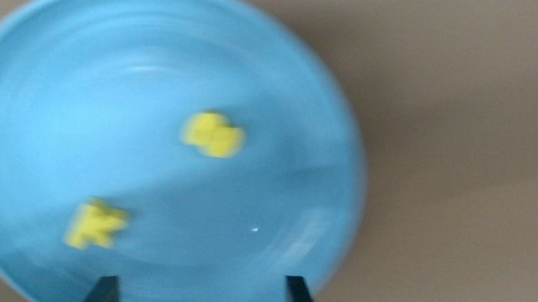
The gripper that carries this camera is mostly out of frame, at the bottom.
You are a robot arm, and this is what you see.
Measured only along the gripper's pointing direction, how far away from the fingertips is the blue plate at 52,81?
~2.5 cm
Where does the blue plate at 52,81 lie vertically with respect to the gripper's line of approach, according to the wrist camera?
9.0 cm up
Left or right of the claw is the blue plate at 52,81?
Left
